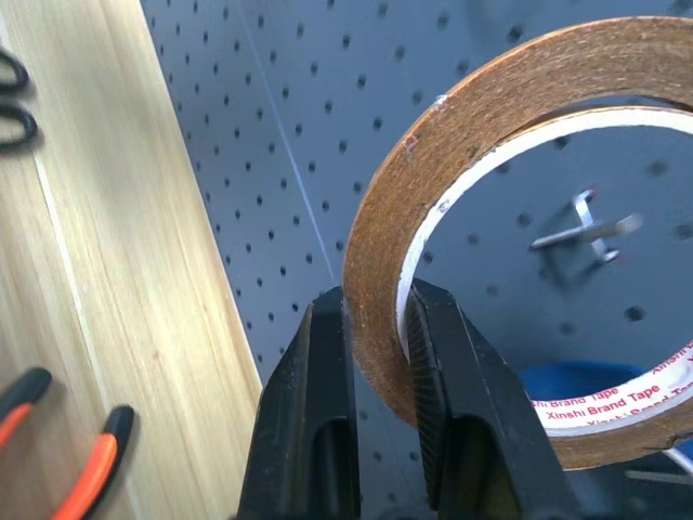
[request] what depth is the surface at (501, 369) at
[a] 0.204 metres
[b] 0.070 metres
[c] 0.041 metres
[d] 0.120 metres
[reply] b
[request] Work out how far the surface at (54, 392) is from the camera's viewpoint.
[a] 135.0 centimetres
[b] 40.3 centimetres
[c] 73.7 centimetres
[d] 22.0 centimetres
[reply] d
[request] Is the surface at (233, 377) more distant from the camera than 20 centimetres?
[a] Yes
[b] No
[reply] a
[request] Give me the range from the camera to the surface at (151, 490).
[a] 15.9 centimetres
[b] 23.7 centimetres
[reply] b
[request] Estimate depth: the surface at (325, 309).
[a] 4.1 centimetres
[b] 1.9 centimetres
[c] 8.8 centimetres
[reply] c
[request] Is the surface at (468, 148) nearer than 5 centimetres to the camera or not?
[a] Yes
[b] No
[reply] b
